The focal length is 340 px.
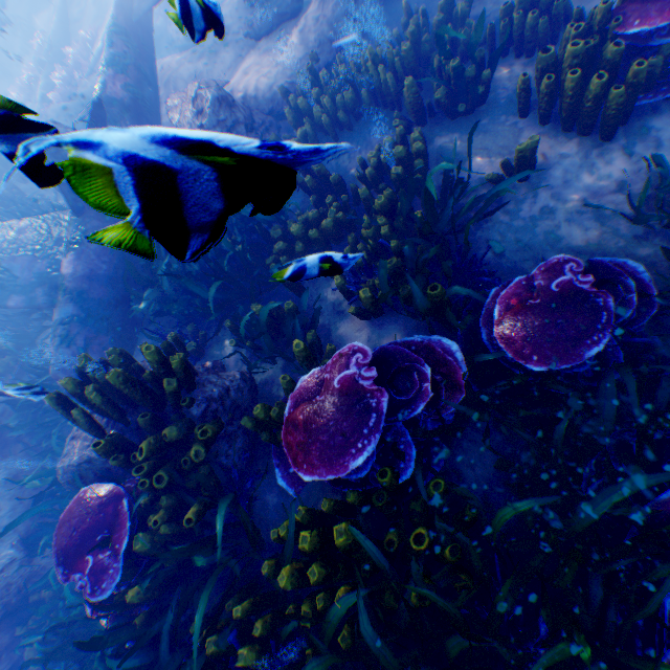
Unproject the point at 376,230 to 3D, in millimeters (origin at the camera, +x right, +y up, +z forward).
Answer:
(528, 1330, 4277)

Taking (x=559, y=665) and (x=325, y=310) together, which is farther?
(x=325, y=310)

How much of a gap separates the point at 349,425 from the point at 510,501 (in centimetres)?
143

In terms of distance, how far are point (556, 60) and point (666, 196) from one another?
194 centimetres

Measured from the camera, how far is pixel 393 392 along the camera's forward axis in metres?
2.80

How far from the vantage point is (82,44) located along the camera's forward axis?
16.6 meters

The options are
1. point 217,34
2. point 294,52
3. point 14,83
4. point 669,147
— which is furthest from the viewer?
point 14,83

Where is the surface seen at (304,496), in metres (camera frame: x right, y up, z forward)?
(-0.30, -1.57, 3.25)

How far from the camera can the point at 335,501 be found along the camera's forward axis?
264cm

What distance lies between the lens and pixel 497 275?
378 cm

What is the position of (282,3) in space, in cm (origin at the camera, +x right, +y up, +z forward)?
(-109, 680, 688)

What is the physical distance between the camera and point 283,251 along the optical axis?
495 cm

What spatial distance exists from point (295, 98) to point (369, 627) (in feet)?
23.4

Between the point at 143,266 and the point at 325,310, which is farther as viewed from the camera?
the point at 143,266

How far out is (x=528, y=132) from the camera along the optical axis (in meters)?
4.25

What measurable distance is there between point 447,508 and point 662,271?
9.65 feet

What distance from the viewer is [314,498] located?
3.18 metres

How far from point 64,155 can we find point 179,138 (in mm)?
10007

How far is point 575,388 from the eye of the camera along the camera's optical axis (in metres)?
2.77

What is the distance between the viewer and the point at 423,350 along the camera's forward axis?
10.2 feet

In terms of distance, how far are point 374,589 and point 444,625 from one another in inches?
19.5

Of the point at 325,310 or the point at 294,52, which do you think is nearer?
the point at 325,310

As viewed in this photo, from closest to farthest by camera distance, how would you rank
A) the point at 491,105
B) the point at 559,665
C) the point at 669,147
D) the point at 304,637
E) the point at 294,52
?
the point at 559,665
the point at 304,637
the point at 669,147
the point at 491,105
the point at 294,52
